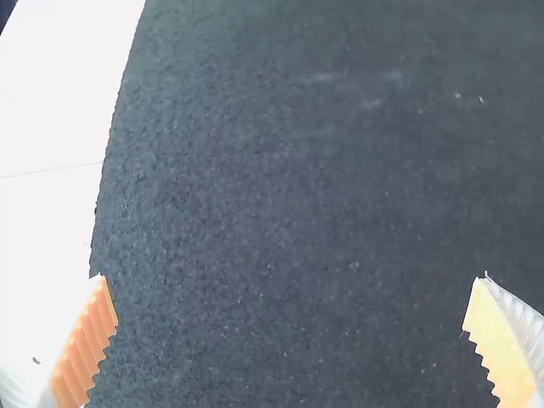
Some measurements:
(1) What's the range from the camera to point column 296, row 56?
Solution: About 37.1 cm
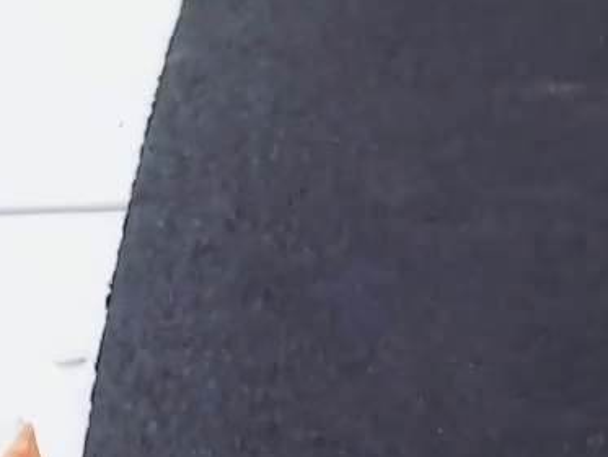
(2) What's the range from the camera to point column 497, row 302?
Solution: About 33.4 cm
